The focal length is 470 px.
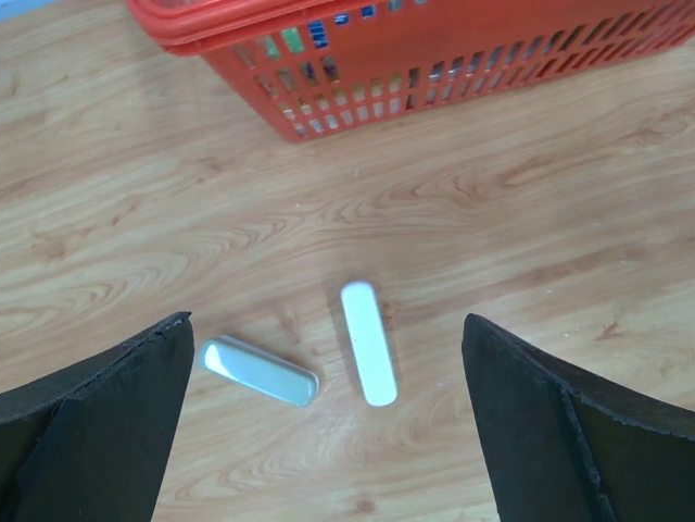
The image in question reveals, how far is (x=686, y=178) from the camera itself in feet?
1.406

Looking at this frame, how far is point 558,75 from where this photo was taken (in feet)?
1.438

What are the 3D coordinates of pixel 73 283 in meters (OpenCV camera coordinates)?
(-0.276, 0.023, 0.460)

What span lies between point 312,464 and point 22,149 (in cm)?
44.2

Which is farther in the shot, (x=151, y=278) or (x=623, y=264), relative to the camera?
(x=151, y=278)

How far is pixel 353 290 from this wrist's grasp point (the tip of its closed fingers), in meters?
0.237

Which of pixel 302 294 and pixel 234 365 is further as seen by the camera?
pixel 302 294

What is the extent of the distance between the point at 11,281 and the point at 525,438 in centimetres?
52.8

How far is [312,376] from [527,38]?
0.312m

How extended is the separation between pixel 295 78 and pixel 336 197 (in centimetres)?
14.9

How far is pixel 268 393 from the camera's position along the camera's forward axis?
0.387m

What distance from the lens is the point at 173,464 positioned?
42.6 cm

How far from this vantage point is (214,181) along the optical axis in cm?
46.3

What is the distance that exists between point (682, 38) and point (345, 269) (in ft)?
1.172

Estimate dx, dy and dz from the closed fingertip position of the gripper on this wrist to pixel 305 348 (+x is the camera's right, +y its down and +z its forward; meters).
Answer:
(-0.032, 0.062, 0.284)

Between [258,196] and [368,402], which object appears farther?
[258,196]

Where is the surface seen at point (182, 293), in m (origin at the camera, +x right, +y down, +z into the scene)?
(-0.160, 0.031, 0.449)

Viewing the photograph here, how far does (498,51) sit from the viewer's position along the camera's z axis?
1.188 ft

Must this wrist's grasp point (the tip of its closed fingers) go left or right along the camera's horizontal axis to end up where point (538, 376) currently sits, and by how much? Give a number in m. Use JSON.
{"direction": "right", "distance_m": 0.046}

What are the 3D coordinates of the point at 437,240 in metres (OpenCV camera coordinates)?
(0.082, -0.018, 0.438)

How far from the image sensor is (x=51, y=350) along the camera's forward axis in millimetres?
451

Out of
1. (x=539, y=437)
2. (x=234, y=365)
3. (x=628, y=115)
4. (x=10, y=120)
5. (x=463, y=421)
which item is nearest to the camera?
(x=539, y=437)

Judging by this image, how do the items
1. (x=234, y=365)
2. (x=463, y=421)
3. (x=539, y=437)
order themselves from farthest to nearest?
(x=463, y=421)
(x=234, y=365)
(x=539, y=437)

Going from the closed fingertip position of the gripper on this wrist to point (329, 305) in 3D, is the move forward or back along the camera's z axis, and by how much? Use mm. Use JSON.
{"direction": "forward", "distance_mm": 288}

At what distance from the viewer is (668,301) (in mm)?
415

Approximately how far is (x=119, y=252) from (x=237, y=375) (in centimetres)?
18.6

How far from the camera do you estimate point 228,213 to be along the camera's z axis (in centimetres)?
45.8
